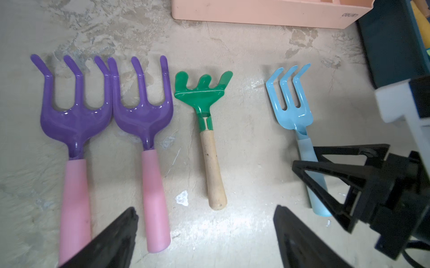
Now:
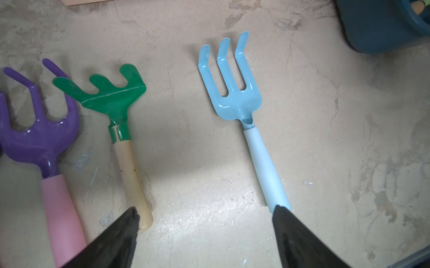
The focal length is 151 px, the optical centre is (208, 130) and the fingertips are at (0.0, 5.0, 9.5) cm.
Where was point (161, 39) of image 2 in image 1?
[238, 57]
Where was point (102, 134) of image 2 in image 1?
[187, 123]
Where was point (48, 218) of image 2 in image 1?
[144, 185]
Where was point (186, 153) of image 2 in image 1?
[250, 151]
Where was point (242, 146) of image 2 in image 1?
[295, 153]
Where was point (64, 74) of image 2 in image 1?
[167, 70]
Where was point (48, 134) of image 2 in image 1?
[149, 116]
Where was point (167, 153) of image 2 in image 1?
[235, 148]
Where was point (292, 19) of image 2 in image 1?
[334, 60]
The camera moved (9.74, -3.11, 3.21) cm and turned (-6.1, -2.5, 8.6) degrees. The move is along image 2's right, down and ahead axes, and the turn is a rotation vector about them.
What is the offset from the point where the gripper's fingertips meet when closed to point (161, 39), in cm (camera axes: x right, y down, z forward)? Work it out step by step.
Match in image 1: (238, 57)
Lens distortion: small
Without the rotation = (238, 57) rotated by (6.1, 2.5, -8.6) degrees = (234, 31)
Shift in x = 234 − 161 = 73 px
Pixels from centre = 234 − 208 = 26 px
Depth = (focal length × move right − pixels from centre × move ahead) / shift = (151 × 9.74 − 26 × 3.21) / 73 = (1470.74 − 83.46) / 73 = 1387.28 / 73 = 19.0 cm
Right of the camera ≈ -5.9 cm
Down from the camera ≈ -10.8 cm
Offset = (right, down, depth) − fingertips = (-5.9, -10.8, 19.0) − (0.0, 5.0, 9.5) = (-5.9, -15.8, 9.5) cm
Between the fingers? no
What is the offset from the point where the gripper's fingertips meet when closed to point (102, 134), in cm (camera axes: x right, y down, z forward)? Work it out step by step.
Match in image 1: (187, 123)
Lens distortion: small
Without the rotation = (187, 123) rotated by (6.1, 2.5, -8.6) degrees = (191, 110)
Shift in x = 191 − 102 = 89 px
Pixels from centre = 191 − 208 = -17 px
Depth = (focal length × move right − pixels from centre × move ahead) / shift = (151 × 9.74 − (-17) × 3.21) / 89 = (1470.74 − (-54.57)) / 89 = 1525.31 / 89 = 17.1 cm
Right of the camera = (x − centre x) × depth / focal length = (102 − 208) × 17.1 / 151 = -12.0 cm
Down from the camera = (y − centre y) × depth / focal length = (134 − 130) × 17.1 / 151 = 0.5 cm
Offset = (right, down, depth) − fingertips = (-12.0, 0.5, 17.1) − (0.0, 5.0, 9.5) = (-12.0, -4.5, 7.6) cm
Between the fingers? no
